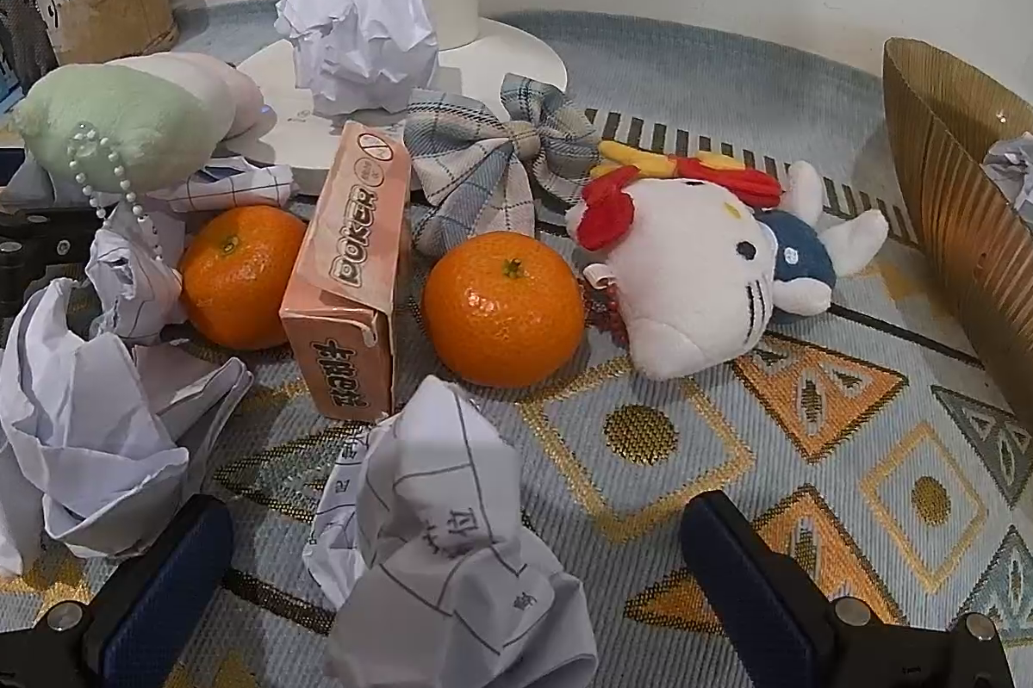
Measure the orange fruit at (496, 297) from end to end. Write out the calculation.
Real size ≈ 3.7 cm
Opposite edges: (468, 240), (538, 381)
Size in the image = sqrt((538 - 468)^2 + (381 - 240)^2) = 157 px
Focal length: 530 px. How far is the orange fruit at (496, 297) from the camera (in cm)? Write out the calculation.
Depth = focal length * real size / size in the image = 530 * 3.7 / 157 = 12.5 cm
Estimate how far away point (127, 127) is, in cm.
9.9
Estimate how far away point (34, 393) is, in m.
0.081
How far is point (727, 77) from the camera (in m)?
0.239
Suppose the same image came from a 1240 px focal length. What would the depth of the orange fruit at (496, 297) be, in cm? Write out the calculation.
Depth = focal length * real size / size in the image = 1240 * 3.7 / 157 = 29.2 cm
